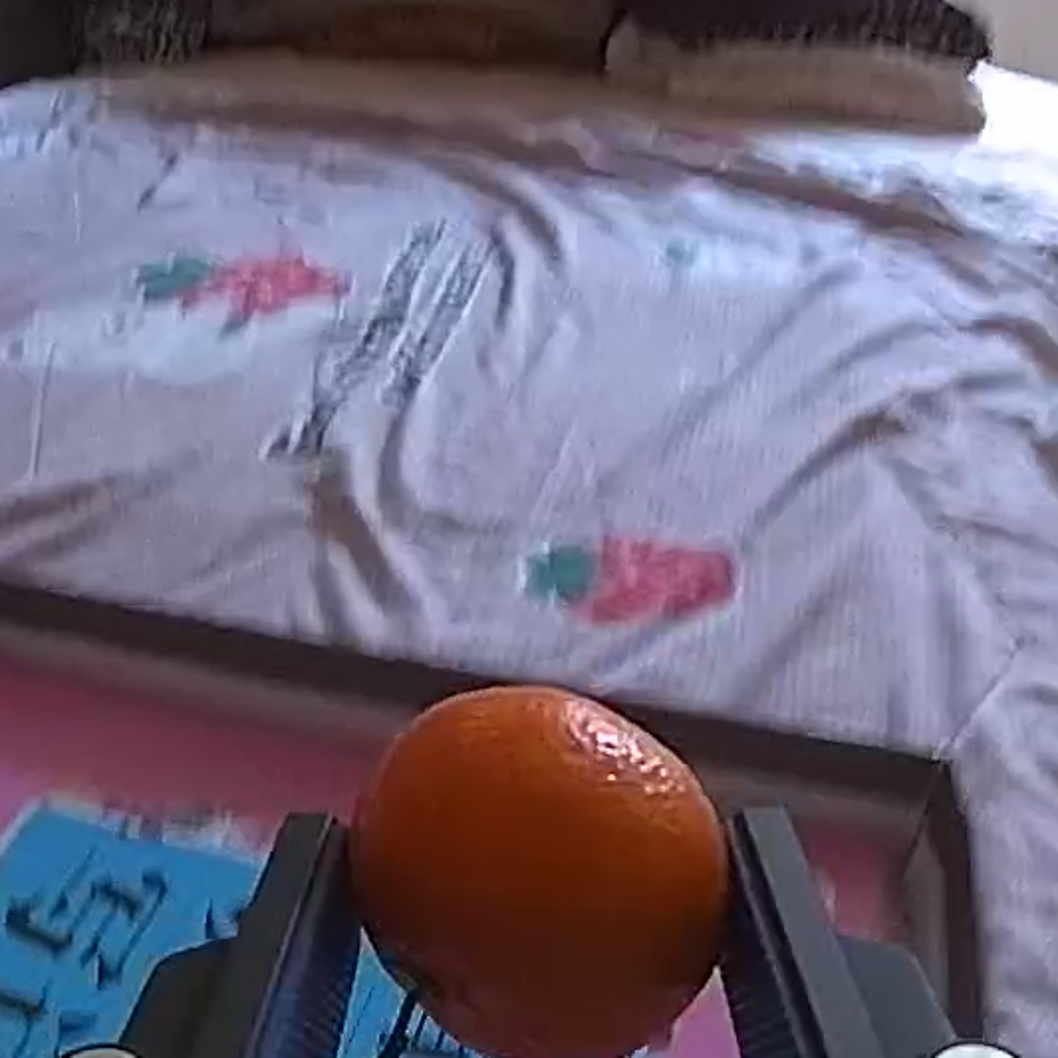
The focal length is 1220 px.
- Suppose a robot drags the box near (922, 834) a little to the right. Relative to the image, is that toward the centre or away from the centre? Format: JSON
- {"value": "away from the centre"}
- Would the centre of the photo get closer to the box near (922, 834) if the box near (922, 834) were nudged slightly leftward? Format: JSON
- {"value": "yes"}
